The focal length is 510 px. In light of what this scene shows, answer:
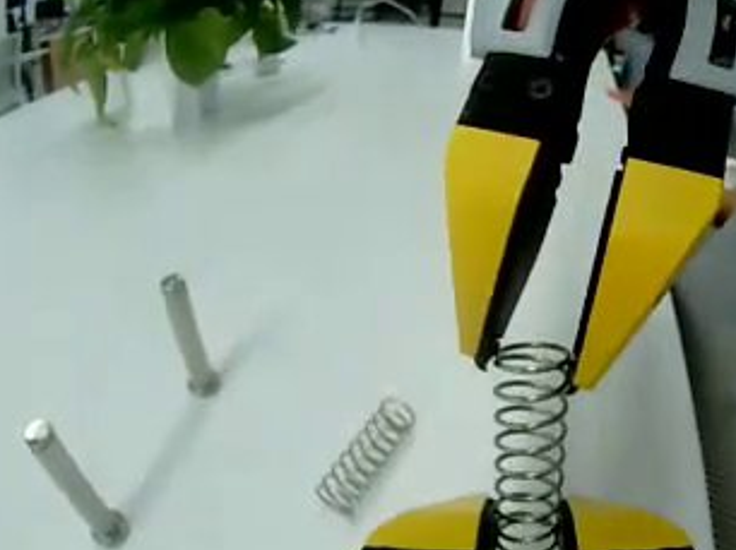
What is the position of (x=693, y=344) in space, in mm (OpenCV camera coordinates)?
(181, 40, 242)

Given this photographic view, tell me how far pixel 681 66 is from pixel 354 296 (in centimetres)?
22.7

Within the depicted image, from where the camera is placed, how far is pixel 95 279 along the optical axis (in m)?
0.322

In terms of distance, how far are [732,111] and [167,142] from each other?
1.937ft

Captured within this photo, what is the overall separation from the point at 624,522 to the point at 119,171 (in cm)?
54.7

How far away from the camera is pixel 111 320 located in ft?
0.934

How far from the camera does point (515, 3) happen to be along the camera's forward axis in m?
0.116

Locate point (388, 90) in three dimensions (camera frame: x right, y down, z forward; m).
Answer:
(0.021, -0.280, 0.742)

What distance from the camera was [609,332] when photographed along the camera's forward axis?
0.089 meters

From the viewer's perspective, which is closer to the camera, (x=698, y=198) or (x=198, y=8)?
(x=698, y=198)

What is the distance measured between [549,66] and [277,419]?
0.181m

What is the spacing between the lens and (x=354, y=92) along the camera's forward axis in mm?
729

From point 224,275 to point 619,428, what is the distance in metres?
0.247

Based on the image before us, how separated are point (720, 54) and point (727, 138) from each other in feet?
0.083

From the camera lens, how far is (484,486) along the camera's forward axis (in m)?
0.184

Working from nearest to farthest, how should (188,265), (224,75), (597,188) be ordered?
(188,265)
(597,188)
(224,75)

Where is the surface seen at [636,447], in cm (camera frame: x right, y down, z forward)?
(11.3, 7.7, 19.0)

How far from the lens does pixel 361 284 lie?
307 millimetres

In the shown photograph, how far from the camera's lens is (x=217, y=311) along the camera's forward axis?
0.951 feet

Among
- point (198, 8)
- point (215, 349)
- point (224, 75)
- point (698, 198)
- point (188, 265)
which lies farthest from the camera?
point (224, 75)

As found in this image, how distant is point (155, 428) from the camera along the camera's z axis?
0.216m

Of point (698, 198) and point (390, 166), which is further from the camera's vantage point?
point (390, 166)
